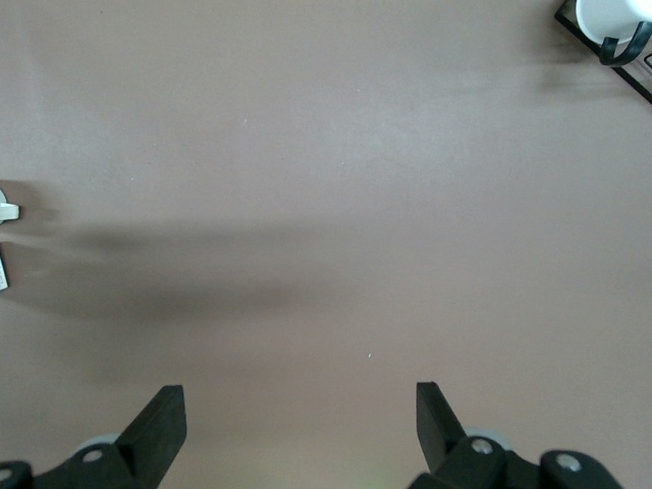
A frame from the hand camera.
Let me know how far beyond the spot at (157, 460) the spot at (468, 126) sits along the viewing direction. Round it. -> Approximately 43 centimeters.
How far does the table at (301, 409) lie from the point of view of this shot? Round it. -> Roughly 64 centimeters from the viewpoint.
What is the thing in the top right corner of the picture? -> It looks like a white mug with a black handle, next to a dark-edged item.
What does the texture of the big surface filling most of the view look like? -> It looks smooth and plain, with a soft sheen and a few tiny specks.
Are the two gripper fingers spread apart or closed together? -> Spread apart
